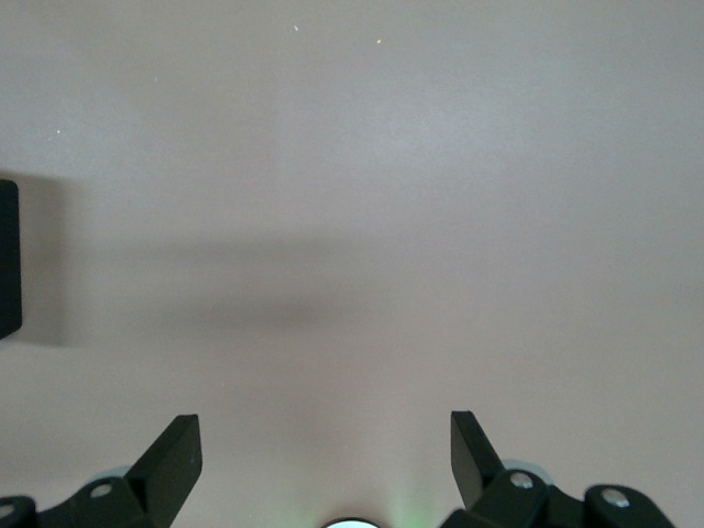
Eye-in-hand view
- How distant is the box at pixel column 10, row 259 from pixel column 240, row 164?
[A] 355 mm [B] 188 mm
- [A]
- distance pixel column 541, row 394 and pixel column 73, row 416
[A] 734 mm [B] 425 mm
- [A]
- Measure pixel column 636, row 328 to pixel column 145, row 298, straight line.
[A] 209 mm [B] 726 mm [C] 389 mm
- [B]
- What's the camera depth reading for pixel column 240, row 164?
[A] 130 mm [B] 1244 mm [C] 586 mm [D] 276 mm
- [C]
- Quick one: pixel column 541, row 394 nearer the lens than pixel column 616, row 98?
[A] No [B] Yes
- [A]
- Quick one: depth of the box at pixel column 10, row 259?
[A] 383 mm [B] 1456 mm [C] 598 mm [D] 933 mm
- [C]
